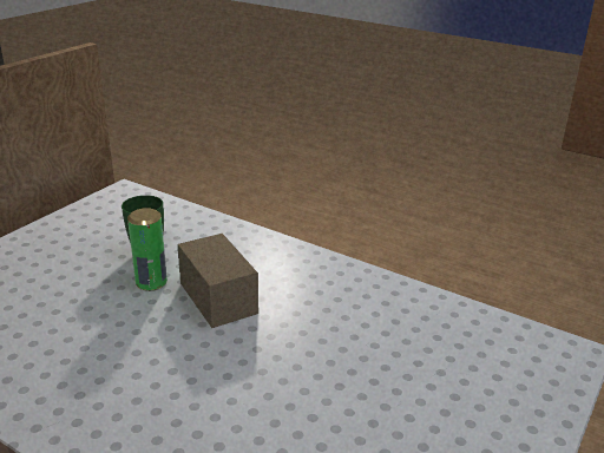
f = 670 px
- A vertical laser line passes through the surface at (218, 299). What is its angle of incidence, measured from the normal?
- 90 deg
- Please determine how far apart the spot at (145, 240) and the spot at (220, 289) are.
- 0.16m
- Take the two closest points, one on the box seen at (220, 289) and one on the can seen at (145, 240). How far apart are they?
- 0.02m
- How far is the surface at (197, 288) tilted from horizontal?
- 90 deg
